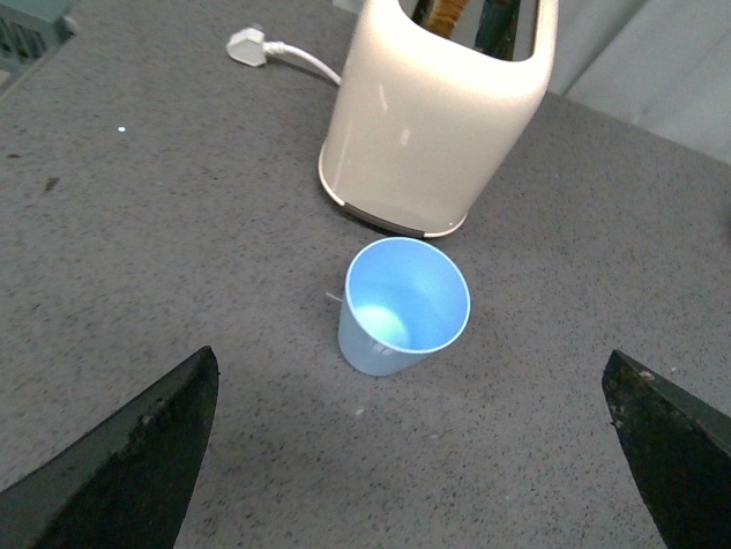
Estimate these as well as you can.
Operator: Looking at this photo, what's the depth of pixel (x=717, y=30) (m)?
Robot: 0.459
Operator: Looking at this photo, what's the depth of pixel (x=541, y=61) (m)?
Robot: 0.280
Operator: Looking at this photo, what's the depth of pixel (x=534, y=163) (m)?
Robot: 0.489
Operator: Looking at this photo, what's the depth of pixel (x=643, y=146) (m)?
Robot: 0.555
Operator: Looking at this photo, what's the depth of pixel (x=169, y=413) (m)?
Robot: 0.078
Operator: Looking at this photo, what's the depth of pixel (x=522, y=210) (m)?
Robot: 0.447
